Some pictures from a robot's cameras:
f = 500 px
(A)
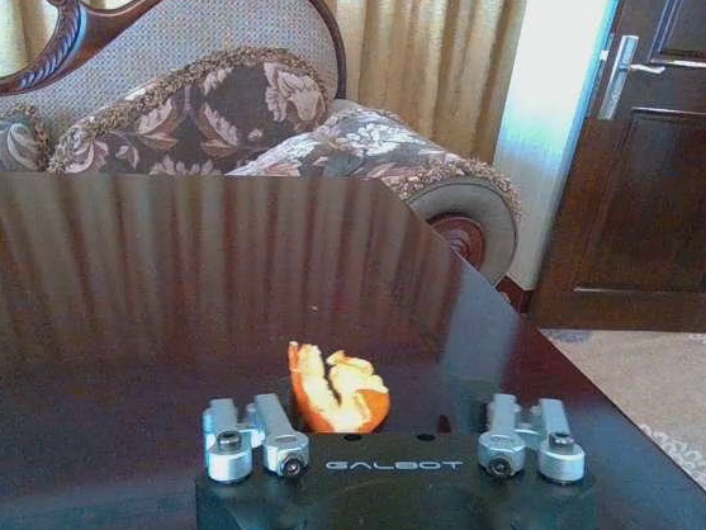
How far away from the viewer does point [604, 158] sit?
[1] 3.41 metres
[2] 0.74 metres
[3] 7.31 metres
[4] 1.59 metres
[4] 1.59 metres
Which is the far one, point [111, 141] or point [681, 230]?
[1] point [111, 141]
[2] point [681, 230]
[2] point [681, 230]
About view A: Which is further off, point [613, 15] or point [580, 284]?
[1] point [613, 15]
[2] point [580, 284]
[2] point [580, 284]
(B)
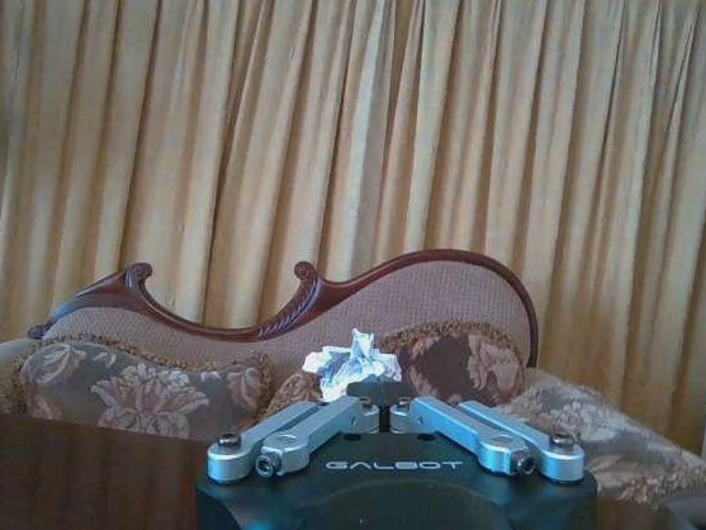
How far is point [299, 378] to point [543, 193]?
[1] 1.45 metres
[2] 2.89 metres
[1] 1.45 metres
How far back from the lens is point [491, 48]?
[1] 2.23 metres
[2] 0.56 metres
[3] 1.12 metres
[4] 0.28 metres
[1] 2.23 metres
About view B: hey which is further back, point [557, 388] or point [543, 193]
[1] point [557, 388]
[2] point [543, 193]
[2] point [543, 193]
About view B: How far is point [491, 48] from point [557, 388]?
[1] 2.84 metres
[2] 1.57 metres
[2] 1.57 metres
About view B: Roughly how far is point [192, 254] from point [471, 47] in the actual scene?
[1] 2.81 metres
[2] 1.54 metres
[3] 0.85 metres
[2] 1.54 metres
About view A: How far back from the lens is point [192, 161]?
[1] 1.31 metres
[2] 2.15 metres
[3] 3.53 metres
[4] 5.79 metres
[1] 1.31 metres
